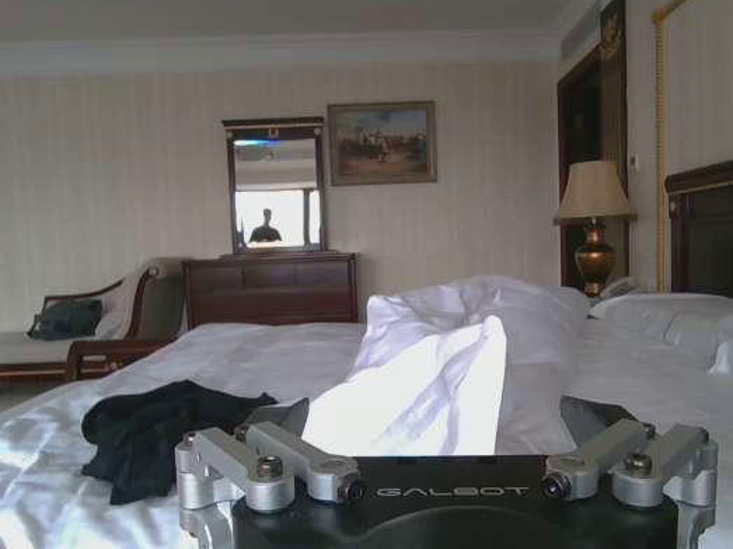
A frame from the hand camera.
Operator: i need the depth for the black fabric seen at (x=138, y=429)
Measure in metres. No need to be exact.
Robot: In camera coordinates, the black fabric seen at (x=138, y=429) has a depth of 0.81 m.
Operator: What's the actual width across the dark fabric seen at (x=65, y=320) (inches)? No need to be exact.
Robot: The physical width of the dark fabric seen at (x=65, y=320) comes out to 10 in.
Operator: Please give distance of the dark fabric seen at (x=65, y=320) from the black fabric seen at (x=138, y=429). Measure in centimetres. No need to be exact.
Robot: The dark fabric seen at (x=65, y=320) and the black fabric seen at (x=138, y=429) are 333 cm apart.
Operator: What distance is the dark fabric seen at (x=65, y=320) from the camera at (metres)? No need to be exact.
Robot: The distance between the lens and the dark fabric seen at (x=65, y=320) is 3.58 m.
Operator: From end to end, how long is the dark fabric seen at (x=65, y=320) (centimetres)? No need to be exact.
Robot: The object referred to as the dark fabric seen at (x=65, y=320) is roughly 42 cm long.
